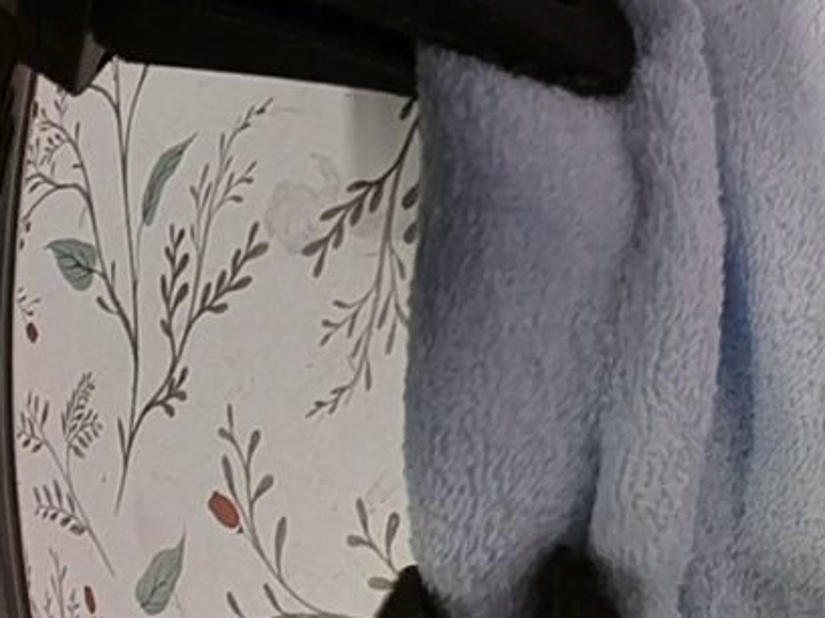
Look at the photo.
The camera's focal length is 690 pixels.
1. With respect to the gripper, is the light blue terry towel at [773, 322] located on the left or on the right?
Right
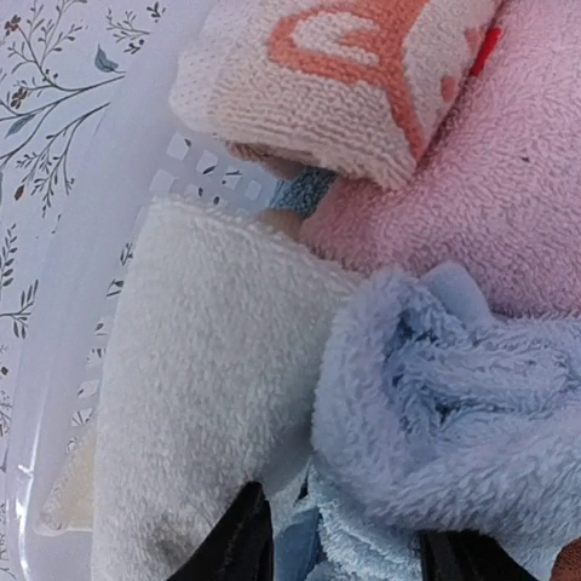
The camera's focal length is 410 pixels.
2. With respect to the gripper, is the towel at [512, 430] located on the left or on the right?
Right
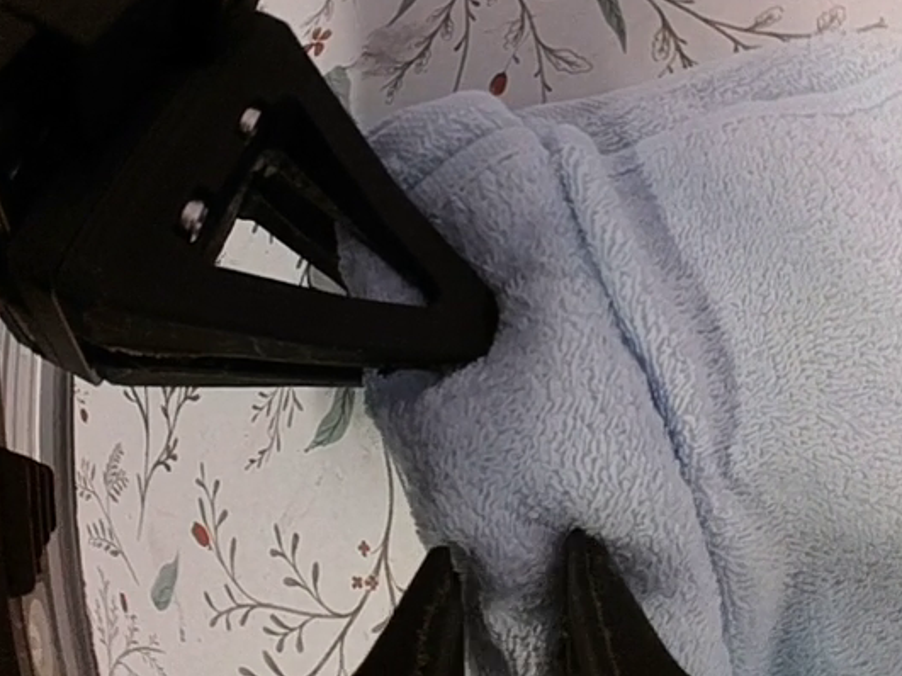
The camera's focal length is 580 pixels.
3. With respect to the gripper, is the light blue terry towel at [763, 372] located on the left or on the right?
Right
